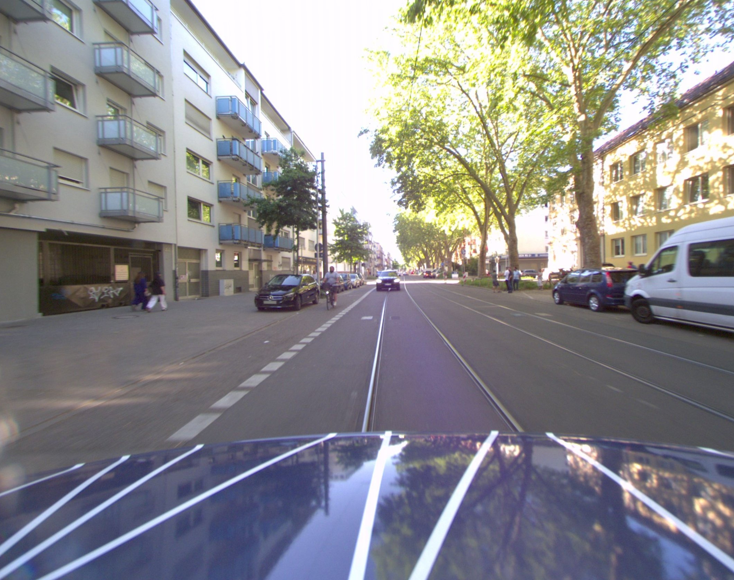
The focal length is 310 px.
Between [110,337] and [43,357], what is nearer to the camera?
[43,357]

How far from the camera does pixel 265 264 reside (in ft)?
90.8

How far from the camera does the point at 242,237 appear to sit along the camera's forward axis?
21330 millimetres

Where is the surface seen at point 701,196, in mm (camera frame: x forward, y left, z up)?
(19319, -22586, 6308)

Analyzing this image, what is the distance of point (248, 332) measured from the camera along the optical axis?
950cm

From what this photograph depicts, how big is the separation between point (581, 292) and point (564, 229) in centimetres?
3212

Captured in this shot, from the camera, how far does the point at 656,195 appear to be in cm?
2283

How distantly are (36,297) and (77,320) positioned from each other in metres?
1.29

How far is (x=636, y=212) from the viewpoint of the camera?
25.3 meters

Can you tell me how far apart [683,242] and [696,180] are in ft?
68.4

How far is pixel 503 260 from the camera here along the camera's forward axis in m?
57.4

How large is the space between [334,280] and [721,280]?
12140 millimetres

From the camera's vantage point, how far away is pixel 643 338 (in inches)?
289

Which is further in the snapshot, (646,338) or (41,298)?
(41,298)

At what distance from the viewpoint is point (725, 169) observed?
57.3 feet

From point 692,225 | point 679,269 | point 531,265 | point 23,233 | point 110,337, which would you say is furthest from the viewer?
point 531,265

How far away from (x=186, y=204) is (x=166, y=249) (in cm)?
301

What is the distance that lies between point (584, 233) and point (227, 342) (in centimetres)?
1629

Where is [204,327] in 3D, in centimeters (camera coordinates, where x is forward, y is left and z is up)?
(1047, 509, -115)

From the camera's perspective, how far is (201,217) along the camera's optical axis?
19.5m

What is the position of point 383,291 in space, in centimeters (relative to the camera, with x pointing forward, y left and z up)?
(2614, -151, -4)

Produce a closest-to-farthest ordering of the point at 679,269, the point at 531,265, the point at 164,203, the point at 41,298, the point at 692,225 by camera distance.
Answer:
the point at 679,269
the point at 41,298
the point at 164,203
the point at 692,225
the point at 531,265

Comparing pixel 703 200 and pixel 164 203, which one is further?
pixel 703 200
